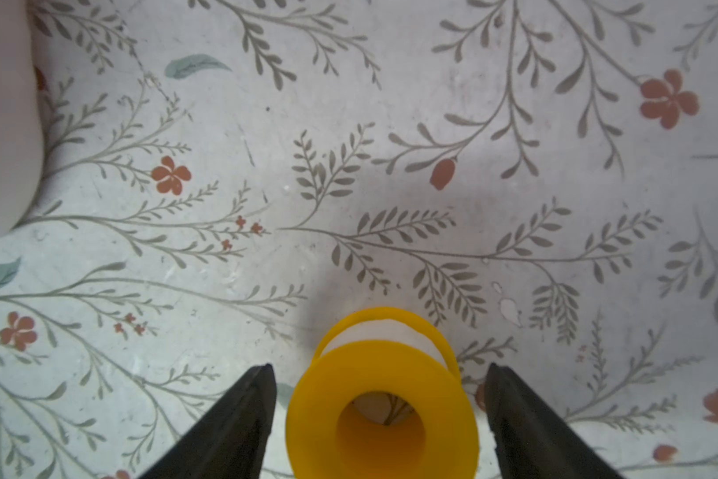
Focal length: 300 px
Prompt: Need the left-right offset of the yellow sealing tape spool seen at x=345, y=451 wrt the fingertips.
Response: 1.0 cm to the left

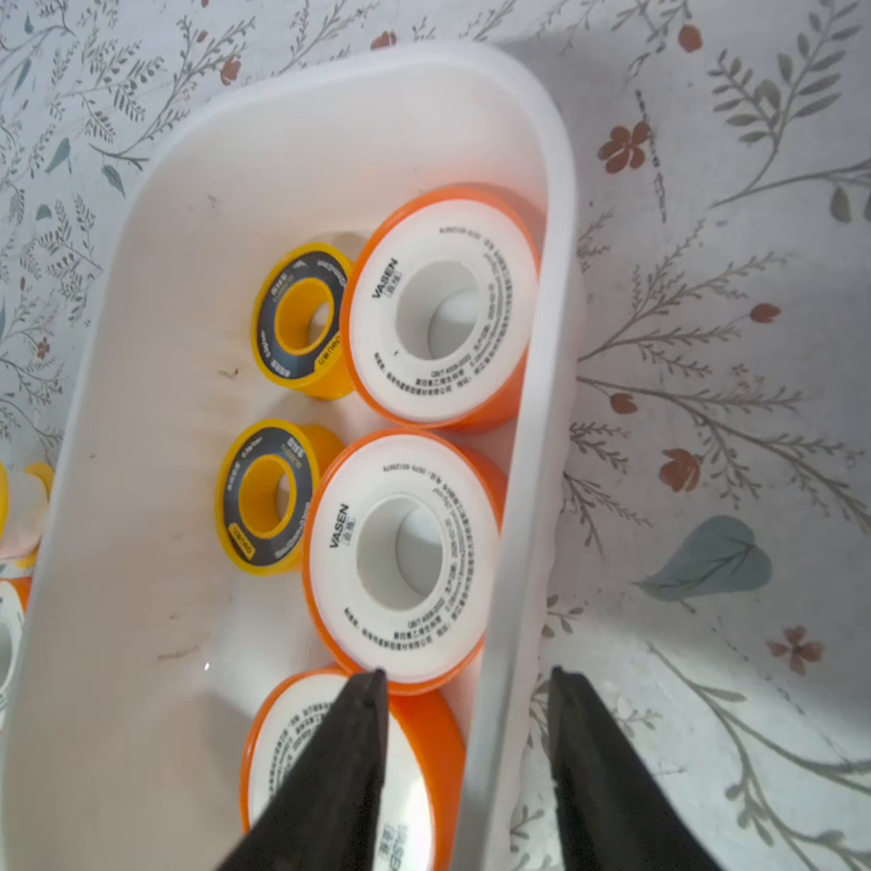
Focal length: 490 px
Prompt: Need the left-right offset of the yellow spool seen at x=279, y=451 wrt the fingertips.
A: 7.1 cm to the left
B: 7.1 cm to the right
Response: A

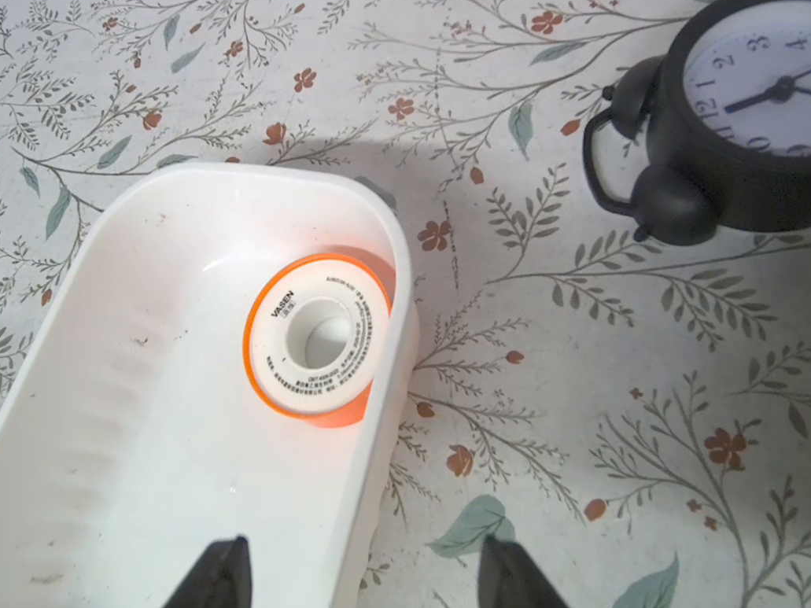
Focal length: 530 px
Prompt: Need the left-right offset of the alarm clock wrt the fingertips.
A: 16.1 cm to the right
B: 16.1 cm to the left
Response: A

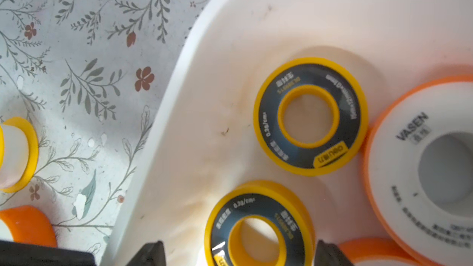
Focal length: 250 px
Prompt: Need the left-right offset of the yellow spool seen at x=315, y=77 wrt the fingertips.
A: 3.7 cm to the right
B: 3.7 cm to the left
Response: A

